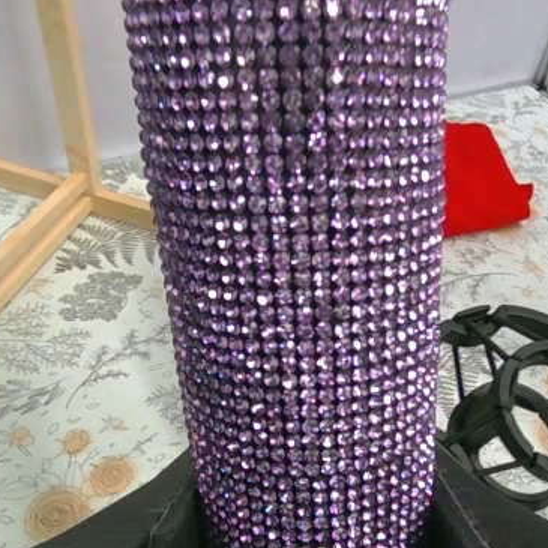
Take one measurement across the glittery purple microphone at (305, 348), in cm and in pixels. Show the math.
Physical span ≈ 3.6 cm
Opposite edges: (176, 348), (437, 348)
Span in the image = 437 - 176 = 261 px
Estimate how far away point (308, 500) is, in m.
0.089
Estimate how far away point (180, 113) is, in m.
0.074
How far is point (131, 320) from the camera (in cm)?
52.5
